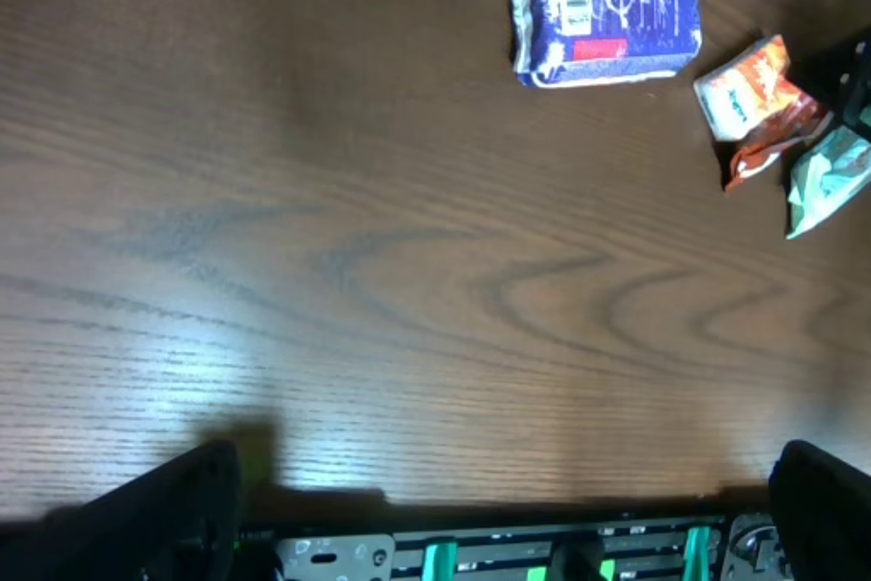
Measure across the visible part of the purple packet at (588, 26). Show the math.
True size ≈ 12.4 cm
Opposite edges: (516, 26), (699, 26)
Apparent size = 699 − 516 = 183 px
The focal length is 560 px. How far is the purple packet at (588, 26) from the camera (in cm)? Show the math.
Depth = focal length × true size / apparent size = 560 × 12.4 / 183 = 37.9 cm
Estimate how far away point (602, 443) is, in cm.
45.6
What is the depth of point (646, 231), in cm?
44.8
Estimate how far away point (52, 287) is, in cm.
29.4
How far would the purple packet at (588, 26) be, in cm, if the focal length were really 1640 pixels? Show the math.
Depth = focal length × true size / apparent size = 1640 × 12.4 / 183 = 111.1 cm
